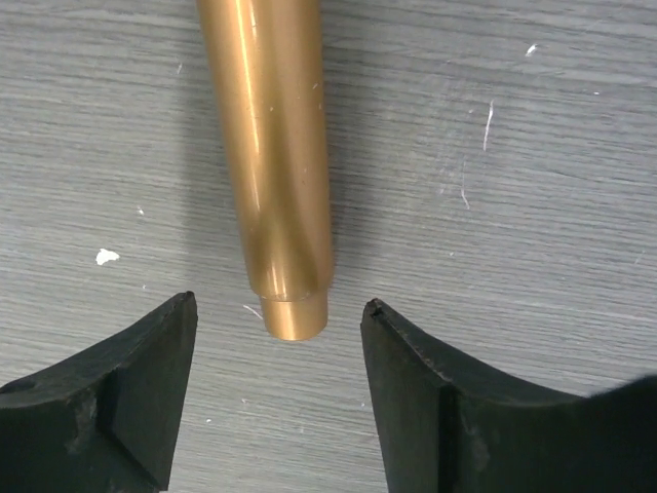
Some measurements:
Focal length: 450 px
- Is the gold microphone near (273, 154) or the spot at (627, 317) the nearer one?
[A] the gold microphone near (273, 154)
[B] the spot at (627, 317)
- [A]
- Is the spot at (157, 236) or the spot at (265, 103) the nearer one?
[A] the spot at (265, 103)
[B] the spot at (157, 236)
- [A]
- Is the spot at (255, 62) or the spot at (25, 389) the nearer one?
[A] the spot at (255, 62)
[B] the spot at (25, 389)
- [B]
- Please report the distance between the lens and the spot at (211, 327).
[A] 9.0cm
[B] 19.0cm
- [B]
